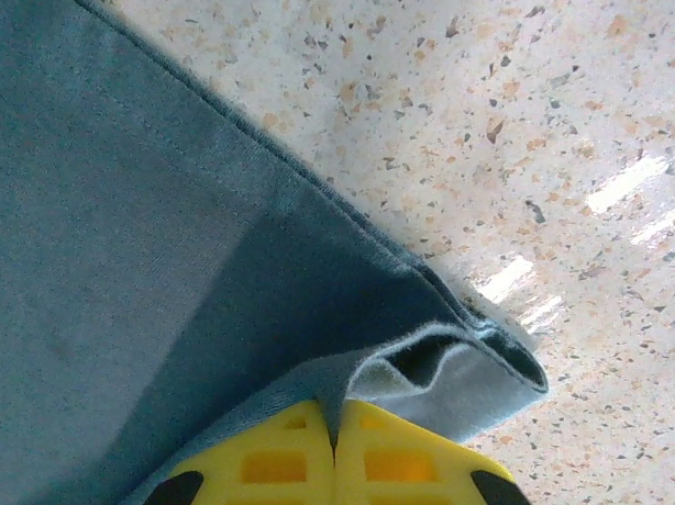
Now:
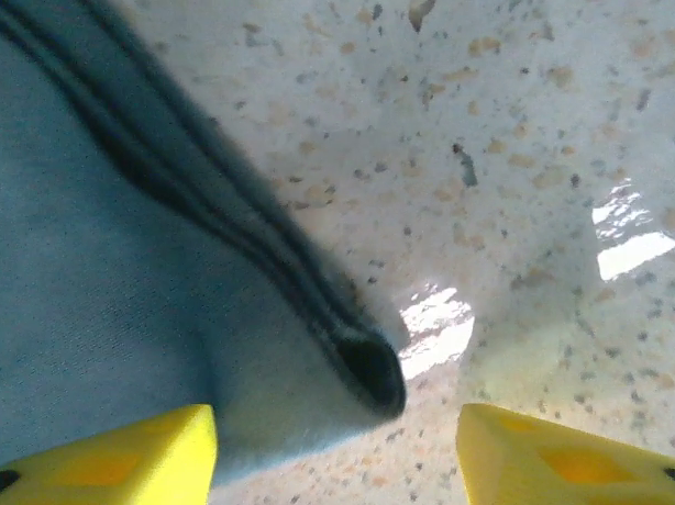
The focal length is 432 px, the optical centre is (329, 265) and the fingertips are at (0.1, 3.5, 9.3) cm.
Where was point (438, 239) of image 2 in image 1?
[525, 259]
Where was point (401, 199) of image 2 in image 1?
[496, 239]
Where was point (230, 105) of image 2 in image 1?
[376, 204]
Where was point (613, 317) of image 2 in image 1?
[654, 285]
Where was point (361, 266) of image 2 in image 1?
[474, 286]
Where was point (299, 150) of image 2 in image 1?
[425, 222]
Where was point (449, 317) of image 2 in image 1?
[541, 307]
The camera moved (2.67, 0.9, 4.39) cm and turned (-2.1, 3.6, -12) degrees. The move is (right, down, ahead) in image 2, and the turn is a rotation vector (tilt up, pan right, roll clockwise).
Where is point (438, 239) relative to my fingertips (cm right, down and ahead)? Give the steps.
Match in image 1: (525, 259)
Lens distortion: small
Corrected for the turn = (525, 259) rotated by (2.1, -3.6, 12) degrees = (492, 281)
Parallax in x = 492 − 438 = 54 px
Pixels from centre = 492 − 329 = 163 px
Depth = (focal length × move right − pixels from centre × move ahead) / parallax = (432 × 2.67 − 163 × 4.39) / 54 = (1153.44 − 715.57) / 54 = 437.87 / 54 = 8.1 cm
Right of the camera = (x − centre x) × depth / focal length = (438 − 329) × 8.1 / 432 = 2.0 cm
Down from the camera = (y − centre y) × depth / focal length = (239 − 265) × 8.1 / 432 = -0.5 cm
Offset = (right, down, depth) − fingertips = (2.0, -0.5, 8.1) − (0.1, 3.5, 9.3) = (1.9, -4.0, -1.2) cm
Between the fingers? no
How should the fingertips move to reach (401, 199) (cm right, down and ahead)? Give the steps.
Match in image 1: (496, 239)
Lens distortion: small
Corrected for the turn = (496, 239) rotated by (2.1, -3.6, 12) degrees = (469, 256)
Parallax in x = 469 − 401 = 68 px
Pixels from centre = 469 − 329 = 140 px
Depth = (focal length × move right − pixels from centre × move ahead) / parallax = (432 × 2.67 − 140 × 4.39) / 68 = (1153.44 − 614.6) / 68 = 538.84 / 68 = 7.9 cm
Right of the camera = (x − centre x) × depth / focal length = (401 − 329) × 7.9 / 432 = 1.3 cm
Down from the camera = (y − centre y) × depth / focal length = (199 − 265) × 7.9 / 432 = -1.2 cm
Offset = (right, down, depth) − fingertips = (1.3, -1.2, 7.9) − (0.1, 3.5, 9.3) = (1.2, -4.7, -1.4) cm
Between the fingers? no
